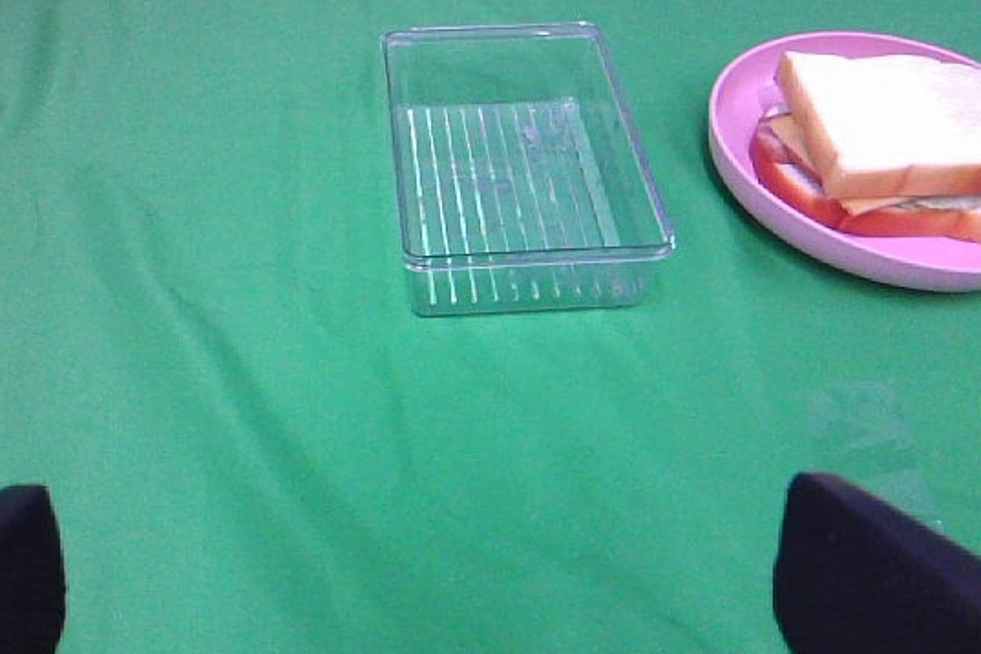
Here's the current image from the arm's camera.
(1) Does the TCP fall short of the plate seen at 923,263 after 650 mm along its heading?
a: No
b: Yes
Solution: a
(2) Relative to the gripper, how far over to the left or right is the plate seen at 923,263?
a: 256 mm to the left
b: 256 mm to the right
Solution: b
